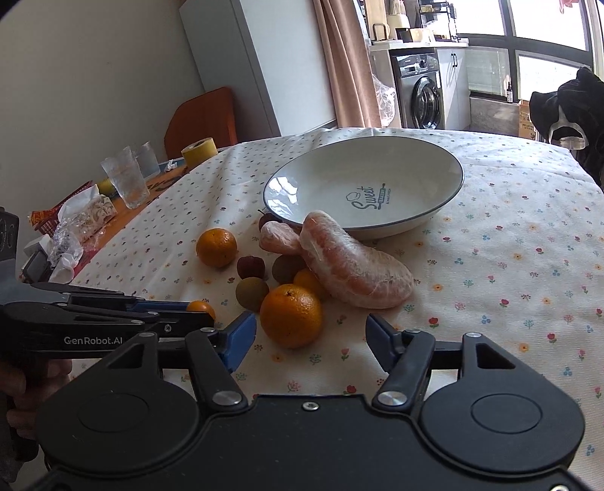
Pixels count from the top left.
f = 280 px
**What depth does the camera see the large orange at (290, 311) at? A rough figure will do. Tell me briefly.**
Close to 17 cm.

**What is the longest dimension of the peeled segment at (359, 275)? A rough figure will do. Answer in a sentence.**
It measures roughly 8 cm.

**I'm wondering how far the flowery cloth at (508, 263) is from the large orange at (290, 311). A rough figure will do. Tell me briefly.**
Best guess: 17 cm.

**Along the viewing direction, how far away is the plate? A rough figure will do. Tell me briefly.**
Somewhere near 31 cm.

